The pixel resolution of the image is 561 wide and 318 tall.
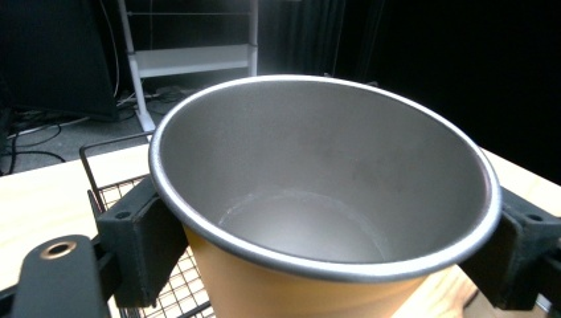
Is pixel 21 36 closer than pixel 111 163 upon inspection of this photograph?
No

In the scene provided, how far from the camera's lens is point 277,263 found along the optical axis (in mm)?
45

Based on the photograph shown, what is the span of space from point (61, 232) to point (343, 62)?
1447 millimetres

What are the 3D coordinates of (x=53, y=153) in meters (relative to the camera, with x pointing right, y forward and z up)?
(-1.105, 1.385, 0.031)

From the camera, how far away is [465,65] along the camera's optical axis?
1.122 meters

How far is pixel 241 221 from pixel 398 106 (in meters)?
0.074

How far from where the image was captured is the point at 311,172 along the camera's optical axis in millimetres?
119

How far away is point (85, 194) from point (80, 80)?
132.6 centimetres

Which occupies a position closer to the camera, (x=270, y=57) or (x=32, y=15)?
(x=32, y=15)

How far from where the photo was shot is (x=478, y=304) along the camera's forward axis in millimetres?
243

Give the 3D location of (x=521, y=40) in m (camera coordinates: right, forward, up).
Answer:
(0.803, 0.950, 0.396)

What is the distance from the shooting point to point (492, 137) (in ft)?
3.581

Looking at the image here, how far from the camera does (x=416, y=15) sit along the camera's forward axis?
1.249 m

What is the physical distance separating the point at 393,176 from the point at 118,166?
0.392 m

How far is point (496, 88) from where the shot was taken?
104.2 cm

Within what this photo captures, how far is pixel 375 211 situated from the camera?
0.345 ft

